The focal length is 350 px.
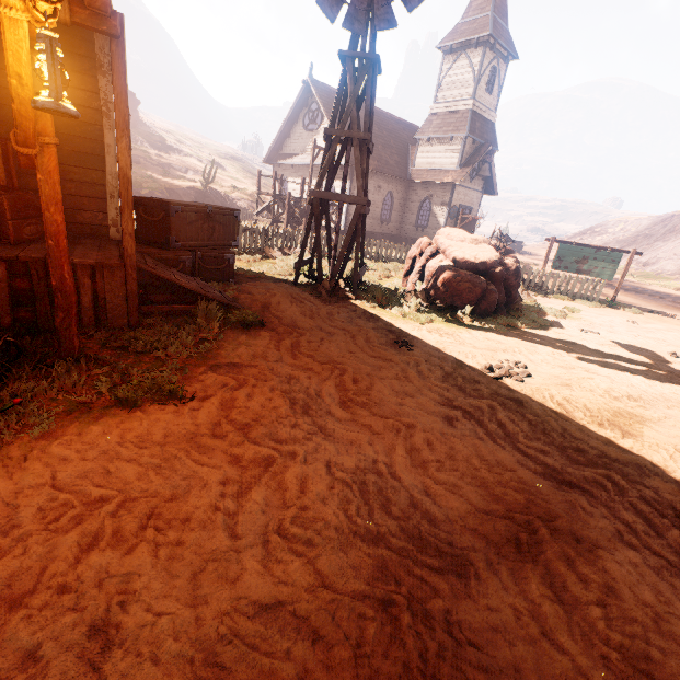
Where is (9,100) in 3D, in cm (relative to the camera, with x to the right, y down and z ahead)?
(-461, -334, 488)

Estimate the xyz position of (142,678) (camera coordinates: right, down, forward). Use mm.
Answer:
(-869, 1491, 1538)

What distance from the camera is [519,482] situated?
3175mm

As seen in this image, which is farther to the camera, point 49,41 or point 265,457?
point 265,457

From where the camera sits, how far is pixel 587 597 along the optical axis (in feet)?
7.25

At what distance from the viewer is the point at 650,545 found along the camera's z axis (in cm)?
271

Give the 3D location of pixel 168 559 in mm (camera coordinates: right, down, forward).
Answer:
(-1019, 1297, 2069)

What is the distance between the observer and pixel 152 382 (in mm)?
3675

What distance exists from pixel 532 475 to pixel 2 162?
7.17 m

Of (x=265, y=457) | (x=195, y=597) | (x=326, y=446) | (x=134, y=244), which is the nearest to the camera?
(x=195, y=597)

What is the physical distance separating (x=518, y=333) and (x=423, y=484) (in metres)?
6.42

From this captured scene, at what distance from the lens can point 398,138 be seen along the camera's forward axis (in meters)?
28.3

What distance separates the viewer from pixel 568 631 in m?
2.00

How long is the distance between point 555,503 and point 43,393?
4.79m

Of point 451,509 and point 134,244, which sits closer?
point 451,509

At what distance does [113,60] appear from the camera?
3.93 m

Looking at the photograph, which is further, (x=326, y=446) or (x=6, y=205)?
(x=6, y=205)

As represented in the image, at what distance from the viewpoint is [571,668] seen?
183cm

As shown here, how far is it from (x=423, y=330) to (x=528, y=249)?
60832mm

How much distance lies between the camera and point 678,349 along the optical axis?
9.15 m

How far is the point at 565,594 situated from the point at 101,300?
5.67 meters

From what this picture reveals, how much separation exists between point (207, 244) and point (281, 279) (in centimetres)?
267

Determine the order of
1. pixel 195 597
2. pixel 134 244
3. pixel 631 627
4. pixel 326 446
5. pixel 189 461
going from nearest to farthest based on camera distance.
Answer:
pixel 195 597, pixel 631 627, pixel 189 461, pixel 326 446, pixel 134 244
